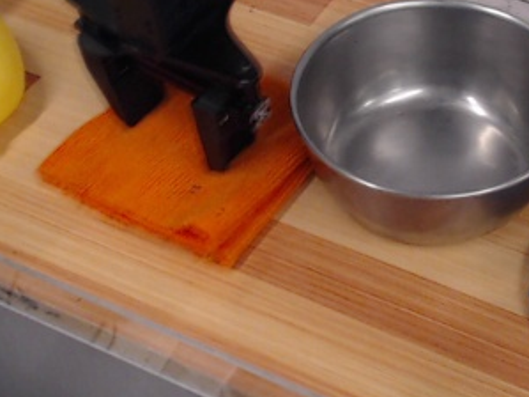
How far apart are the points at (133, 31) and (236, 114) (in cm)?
5.3
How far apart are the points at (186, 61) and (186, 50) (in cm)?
0.7
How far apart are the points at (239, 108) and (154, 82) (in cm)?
4.8
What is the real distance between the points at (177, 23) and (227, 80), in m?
0.032
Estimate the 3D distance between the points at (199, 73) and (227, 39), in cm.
2.2
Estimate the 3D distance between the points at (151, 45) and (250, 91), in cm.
4.4
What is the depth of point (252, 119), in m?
0.438
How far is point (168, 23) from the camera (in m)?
0.428
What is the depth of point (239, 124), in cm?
44.3
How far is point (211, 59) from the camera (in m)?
0.434
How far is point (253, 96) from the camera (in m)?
0.437
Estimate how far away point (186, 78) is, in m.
0.455
